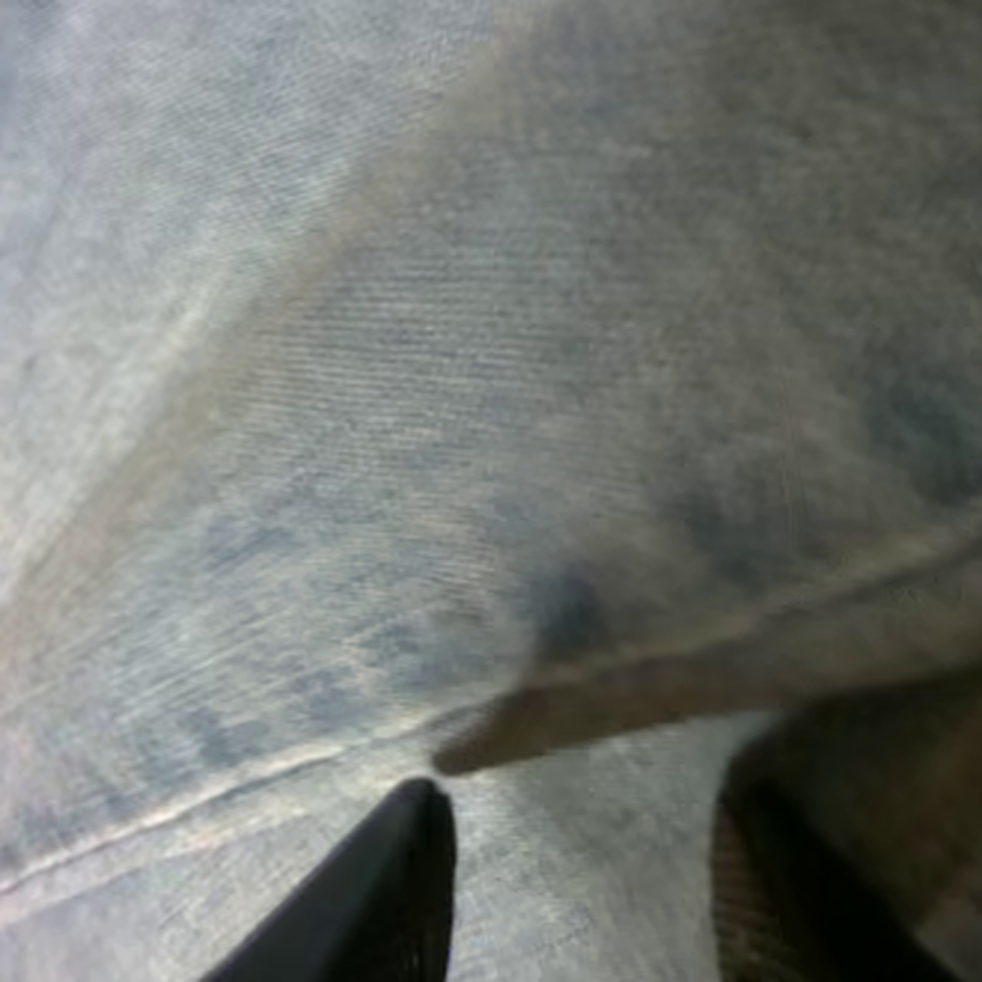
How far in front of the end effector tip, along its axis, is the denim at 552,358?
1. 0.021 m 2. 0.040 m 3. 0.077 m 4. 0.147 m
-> 1
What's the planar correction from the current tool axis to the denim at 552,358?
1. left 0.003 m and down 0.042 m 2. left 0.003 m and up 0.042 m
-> 2
